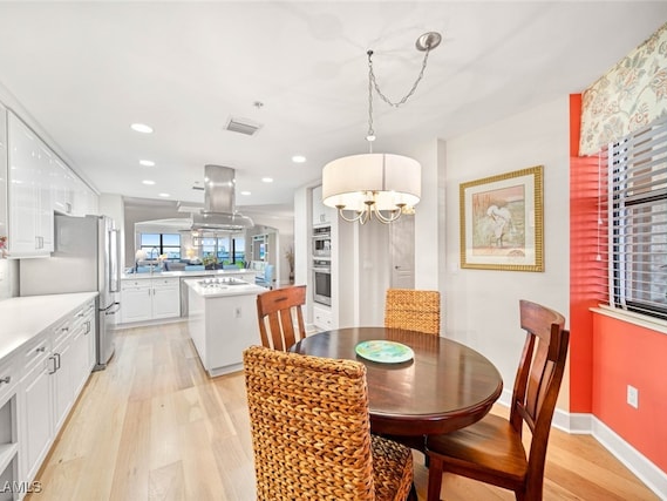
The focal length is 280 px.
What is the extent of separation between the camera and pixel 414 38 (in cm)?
149

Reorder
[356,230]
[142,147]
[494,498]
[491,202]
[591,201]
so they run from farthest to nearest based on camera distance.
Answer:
[356,230], [142,147], [491,202], [591,201], [494,498]

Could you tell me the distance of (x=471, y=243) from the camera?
105 inches

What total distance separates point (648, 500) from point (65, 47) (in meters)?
4.02

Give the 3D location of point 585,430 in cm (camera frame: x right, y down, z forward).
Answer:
(185, 132, 206)

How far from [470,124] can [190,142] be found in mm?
2738

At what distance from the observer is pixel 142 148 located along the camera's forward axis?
3.09m

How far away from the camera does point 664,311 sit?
167 centimetres

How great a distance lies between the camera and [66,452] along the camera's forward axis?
1.90 meters

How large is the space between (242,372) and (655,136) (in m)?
3.92

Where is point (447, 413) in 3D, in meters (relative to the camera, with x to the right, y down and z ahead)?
(0.42, 0.59, 1.03)

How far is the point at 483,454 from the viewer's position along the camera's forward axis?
4.00ft

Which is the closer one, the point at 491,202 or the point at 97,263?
the point at 491,202

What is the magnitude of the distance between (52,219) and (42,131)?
0.83m

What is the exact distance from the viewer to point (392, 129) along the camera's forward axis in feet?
8.62

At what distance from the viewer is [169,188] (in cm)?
503

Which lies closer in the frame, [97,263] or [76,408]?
[76,408]

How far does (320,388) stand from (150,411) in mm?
2444

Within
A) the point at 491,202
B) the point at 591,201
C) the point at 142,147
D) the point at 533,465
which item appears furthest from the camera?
the point at 142,147

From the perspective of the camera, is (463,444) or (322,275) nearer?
(463,444)

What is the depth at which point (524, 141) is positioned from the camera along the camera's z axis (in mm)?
2305

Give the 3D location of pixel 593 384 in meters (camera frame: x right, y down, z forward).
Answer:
(1.91, 0.98, 2.05)

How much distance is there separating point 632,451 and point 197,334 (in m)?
3.98
